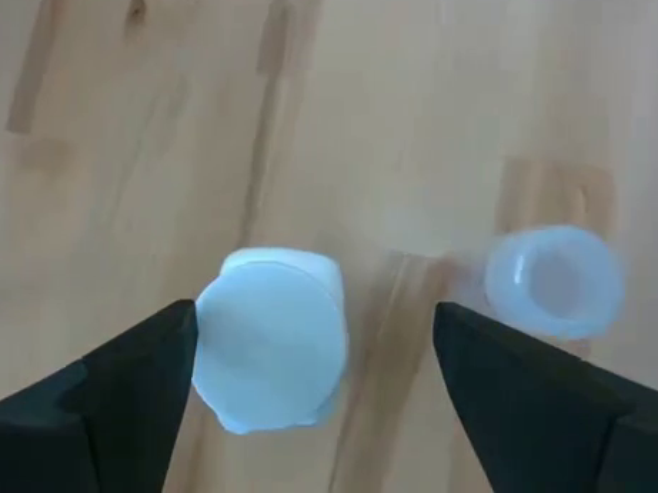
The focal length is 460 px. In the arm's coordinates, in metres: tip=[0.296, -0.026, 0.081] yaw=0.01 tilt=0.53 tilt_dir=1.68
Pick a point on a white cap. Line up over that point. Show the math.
White cap: at (271, 340)
Where the gripper would land: (317, 320)
Offset right in the image ≈ -0.011 m
Offset up in the image ≈ -0.005 m
Image right, in the arm's axes = (cos(yaw), sin(yaw)) = (cos(0.01), sin(0.01)) = (1.000, 0.010)
Image up, in the arm's axes = (-sin(yaw), cos(yaw)) = (-0.010, 1.000)
Move = offset right × image right + offset up × image up = -0.011 × (1.000, 0.010) + (-0.005) × (-0.010, 1.000) = (-0.011, -0.005) m
Goal = tip + move = (0.296, -0.026) + (-0.011, -0.005) = (0.285, -0.031) m
Distance to move = √((-0.011)² + (-0.005)²) = 0.012 m
Already lined up (within 0.02 m)? 0.012 < 0.02, so yes
